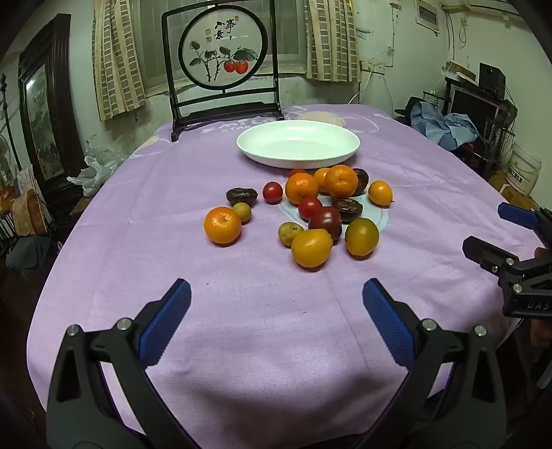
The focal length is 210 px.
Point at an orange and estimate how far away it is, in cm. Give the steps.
Location: (223, 223)
Edge pixels: (203, 225), (241, 225)
Size in pixels = 241 - 203 = 38 px
Real size ≈ 4.3 cm
Depth = focal length · real size / size in pixels = 210 · 4.3 / 38 = 23.8 cm
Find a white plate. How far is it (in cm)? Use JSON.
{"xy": [284, 144], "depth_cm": 45.7}
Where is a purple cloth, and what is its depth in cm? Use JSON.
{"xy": [276, 356], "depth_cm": 14.1}
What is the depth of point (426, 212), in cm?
26.3
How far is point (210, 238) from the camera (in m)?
0.231
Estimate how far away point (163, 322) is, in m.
0.074
